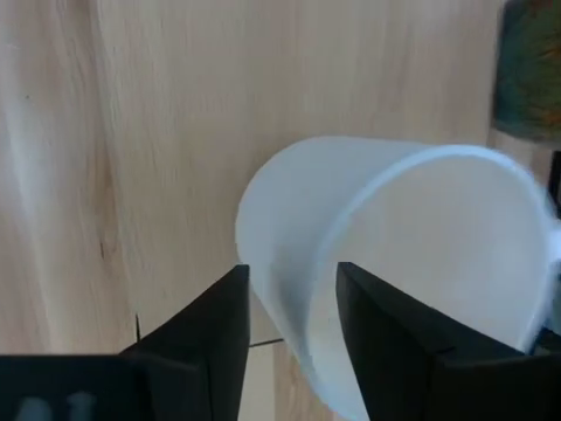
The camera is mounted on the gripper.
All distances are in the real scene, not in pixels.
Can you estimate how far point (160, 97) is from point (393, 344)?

About 6.2 in

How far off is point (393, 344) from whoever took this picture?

About 2.8 in

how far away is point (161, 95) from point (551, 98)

About 7.6 in

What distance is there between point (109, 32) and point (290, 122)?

About 3.8 in

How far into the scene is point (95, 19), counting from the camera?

About 6.4 in

